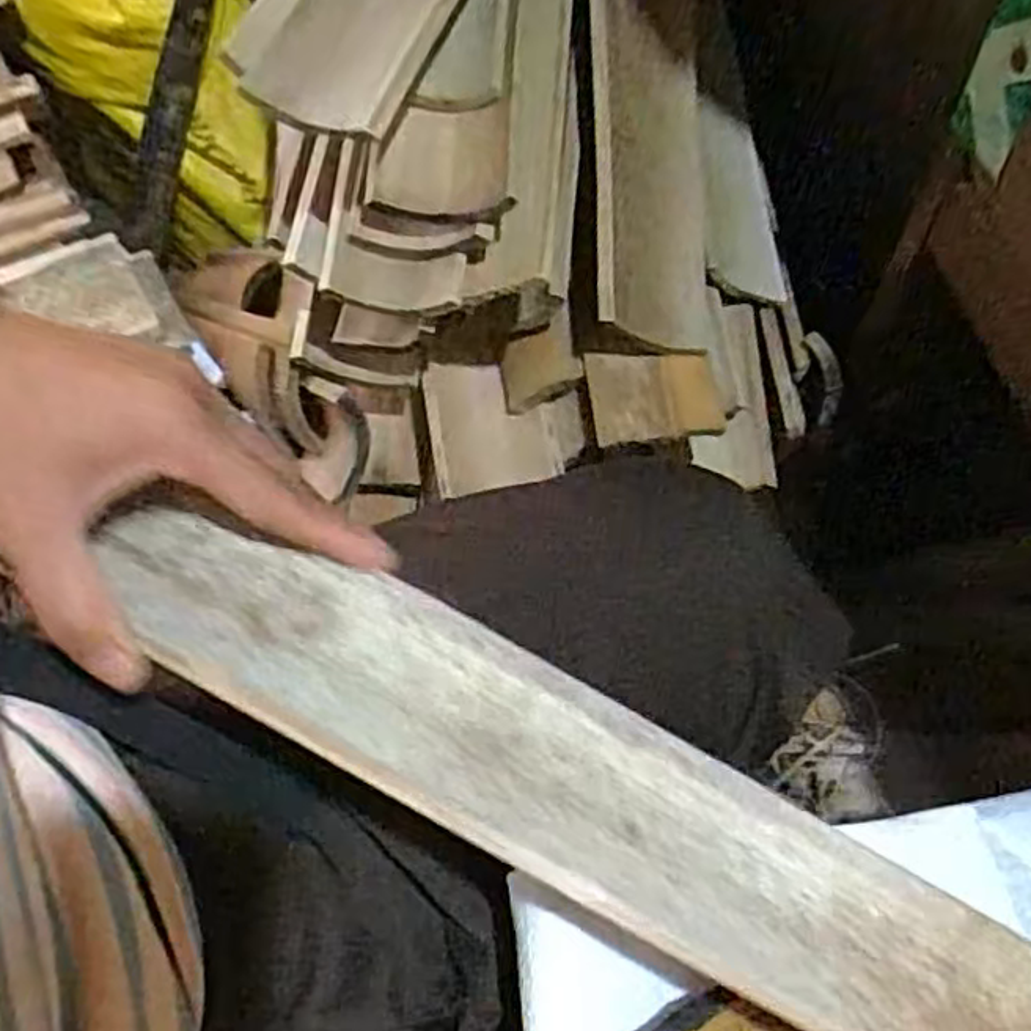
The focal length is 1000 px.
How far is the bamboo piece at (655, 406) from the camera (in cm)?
54.6
